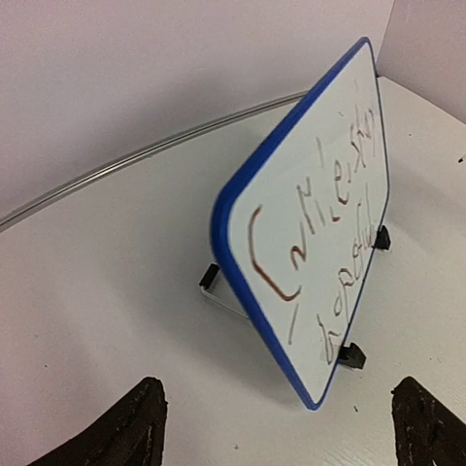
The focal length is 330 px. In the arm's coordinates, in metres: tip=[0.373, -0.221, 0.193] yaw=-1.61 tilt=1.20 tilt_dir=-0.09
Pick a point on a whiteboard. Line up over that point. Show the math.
Whiteboard: at (297, 216)
Going straight down, the gripper lands at: (253, 447)
Offset right in the image ≈ 0.009 m
Offset up in the image ≈ 0.093 m
Image right, in the arm's axes = (cos(yaw), sin(yaw)) = (cos(-1.61), sin(-1.61)) = (-0.039, -0.999)
Image up, in the arm's axes = (-sin(yaw), cos(yaw)) = (0.999, -0.039)
Move = offset right · image right + offset up · image up = 0.009 · (-0.039, -0.999) + 0.093 · (0.999, -0.039) = (0.093, -0.013) m
Goal = tip + move = (0.373, -0.221) + (0.093, -0.013) = (0.466, -0.234) m
Distance to move = √(0.093² + (-0.013)²) = 0.094 m
Lined up before moving (within 0.02 m)? 0.094 ≥ 0.02, so no
